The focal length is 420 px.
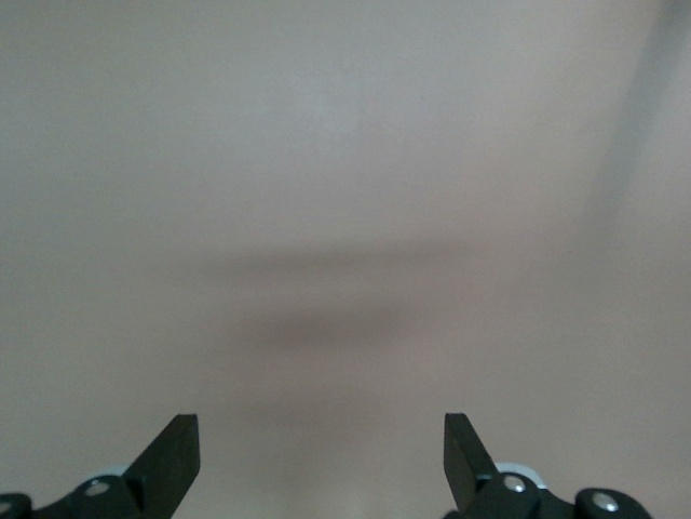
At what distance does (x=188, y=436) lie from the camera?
5.60 inches

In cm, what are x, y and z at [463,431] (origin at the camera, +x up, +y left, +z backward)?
(-5.4, -3.7, -13.4)

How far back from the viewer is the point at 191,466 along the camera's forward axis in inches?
5.70

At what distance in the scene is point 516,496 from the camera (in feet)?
0.325

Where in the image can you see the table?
(322, 438)

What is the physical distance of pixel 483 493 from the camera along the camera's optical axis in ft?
0.330

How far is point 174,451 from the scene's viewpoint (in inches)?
5.13

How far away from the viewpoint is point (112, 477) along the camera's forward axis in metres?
0.109

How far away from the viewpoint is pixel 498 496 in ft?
0.325

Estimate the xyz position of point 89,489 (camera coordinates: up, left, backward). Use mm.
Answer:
(-56, 65, -103)

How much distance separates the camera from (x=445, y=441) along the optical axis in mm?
153
